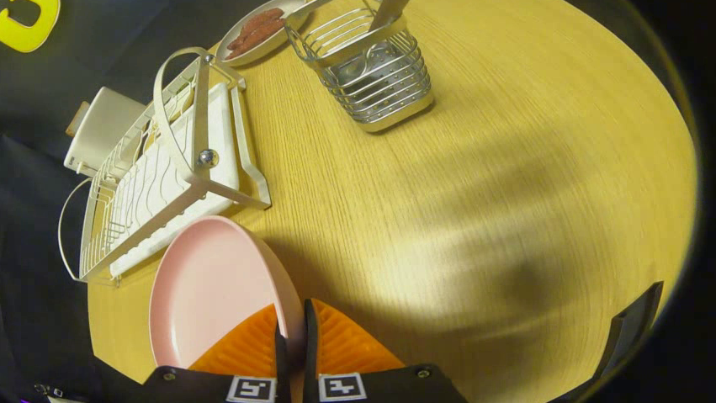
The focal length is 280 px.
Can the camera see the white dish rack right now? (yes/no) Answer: Yes.
